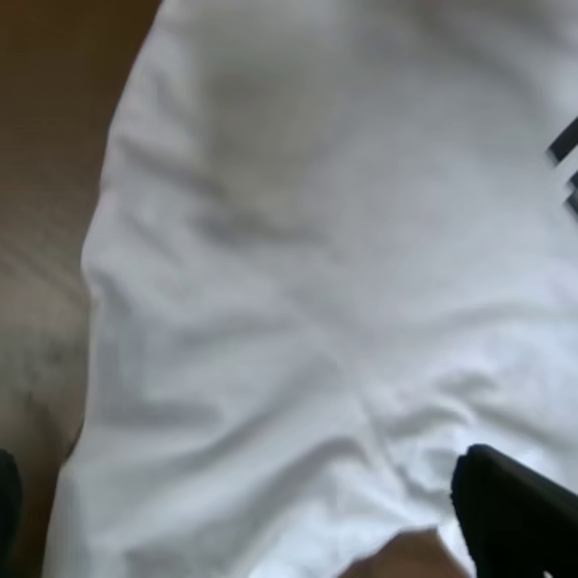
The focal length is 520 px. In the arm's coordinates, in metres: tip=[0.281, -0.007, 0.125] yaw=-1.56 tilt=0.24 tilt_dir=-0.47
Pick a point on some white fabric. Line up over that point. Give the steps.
White fabric: at (360, 313)
Going straight down, the gripper lands at: (202, 291)
Gap right in the image ≈ 0.071 m
Gap up in the image ≈ -0.013 m
Image right, in the arm's axes = (cos(yaw), sin(yaw)) = (cos(-1.56), sin(-1.56)) = (0.011, -1.000)
Image up, in the arm's axes = (-sin(yaw), cos(yaw)) = (1.000, 0.011)
Move = gap right × image right + gap up × image up = 0.071 × (0.011, -1.000) + (-0.013) × (1.000, 0.011) = (-0.012, -0.071) m
New position = tip + move = (0.281, -0.007) + (-0.012, -0.071) = (0.269, -0.078) m
Distance to move = √((-0.012)² + (-0.071)²) = 0.072 m
Already lined up (within 0.02 m)? 0.072 ≥ 0.02, so no
